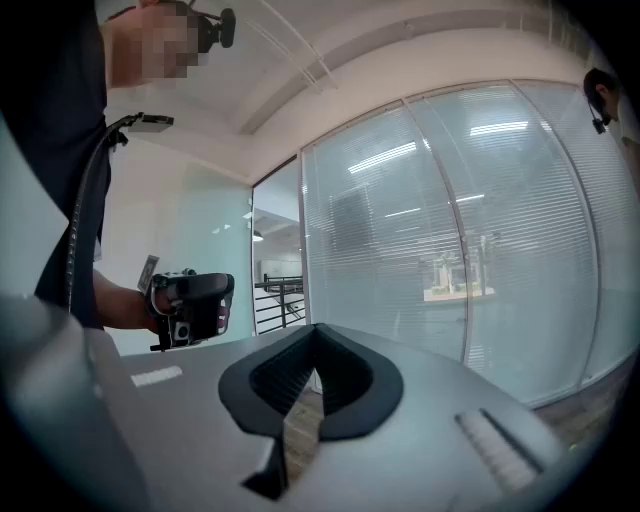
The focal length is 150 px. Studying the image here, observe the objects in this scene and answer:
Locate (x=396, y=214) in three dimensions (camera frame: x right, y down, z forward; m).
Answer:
(0.502, -0.263, 0.900)

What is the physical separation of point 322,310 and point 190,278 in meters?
1.085

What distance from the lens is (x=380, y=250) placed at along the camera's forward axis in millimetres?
945

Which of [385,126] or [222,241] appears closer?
[385,126]

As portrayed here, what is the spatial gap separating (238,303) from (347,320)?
50.38 inches

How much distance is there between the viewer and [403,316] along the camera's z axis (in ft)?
2.692

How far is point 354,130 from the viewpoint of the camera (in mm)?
1106

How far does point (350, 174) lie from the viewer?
1105mm

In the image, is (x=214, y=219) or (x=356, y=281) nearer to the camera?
(x=356, y=281)

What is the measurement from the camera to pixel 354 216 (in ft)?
3.493

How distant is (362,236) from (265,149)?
1901 mm

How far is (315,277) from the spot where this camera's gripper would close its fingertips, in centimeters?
111.4

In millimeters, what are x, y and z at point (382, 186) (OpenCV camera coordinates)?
(445, -480, 961)

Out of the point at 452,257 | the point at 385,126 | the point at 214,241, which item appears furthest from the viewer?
the point at 214,241

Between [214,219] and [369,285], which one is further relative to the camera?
[214,219]

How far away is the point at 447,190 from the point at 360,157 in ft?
2.259

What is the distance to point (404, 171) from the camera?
2.867 ft

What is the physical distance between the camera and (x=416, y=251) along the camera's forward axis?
0.818 m

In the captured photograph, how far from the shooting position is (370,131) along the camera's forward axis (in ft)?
3.351

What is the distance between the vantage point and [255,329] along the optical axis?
167.2 cm

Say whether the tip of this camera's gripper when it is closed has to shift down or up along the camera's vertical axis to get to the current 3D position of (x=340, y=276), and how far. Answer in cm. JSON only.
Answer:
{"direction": "down", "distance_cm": 10.4}

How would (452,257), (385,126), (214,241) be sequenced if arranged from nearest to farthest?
(452,257)
(385,126)
(214,241)

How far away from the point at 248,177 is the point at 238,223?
2.476 feet

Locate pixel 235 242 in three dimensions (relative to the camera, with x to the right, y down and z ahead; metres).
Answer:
(-1.011, -0.153, 1.701)

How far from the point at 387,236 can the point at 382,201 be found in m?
0.248

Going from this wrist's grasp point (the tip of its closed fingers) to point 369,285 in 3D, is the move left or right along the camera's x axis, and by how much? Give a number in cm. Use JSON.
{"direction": "right", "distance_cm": 34.2}

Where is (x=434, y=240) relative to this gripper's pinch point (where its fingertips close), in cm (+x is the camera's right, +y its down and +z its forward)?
(68.5, -13.9, 65.5)
